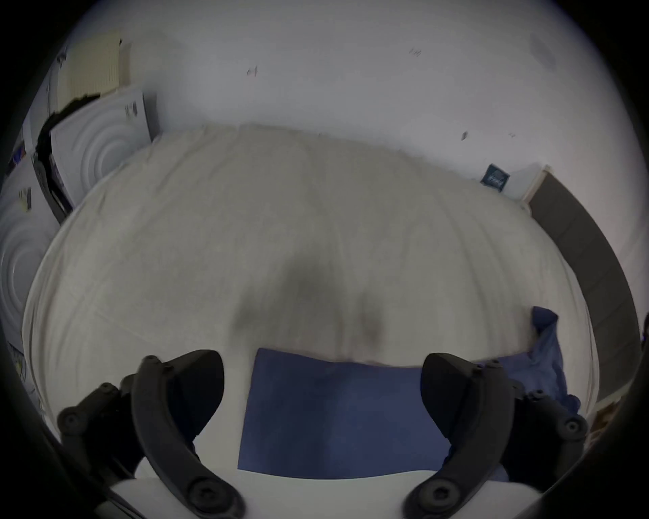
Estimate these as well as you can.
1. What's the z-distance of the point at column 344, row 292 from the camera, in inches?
around 8.6 inches
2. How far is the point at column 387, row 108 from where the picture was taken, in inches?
around 23.9 inches
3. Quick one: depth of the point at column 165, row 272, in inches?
around 7.7 inches
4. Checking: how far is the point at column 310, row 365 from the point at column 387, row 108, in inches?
around 35.4 inches
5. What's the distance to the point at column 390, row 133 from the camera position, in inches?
around 27.3 inches
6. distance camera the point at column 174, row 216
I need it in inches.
around 10.0 inches
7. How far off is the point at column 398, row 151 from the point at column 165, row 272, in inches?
around 32.4 inches
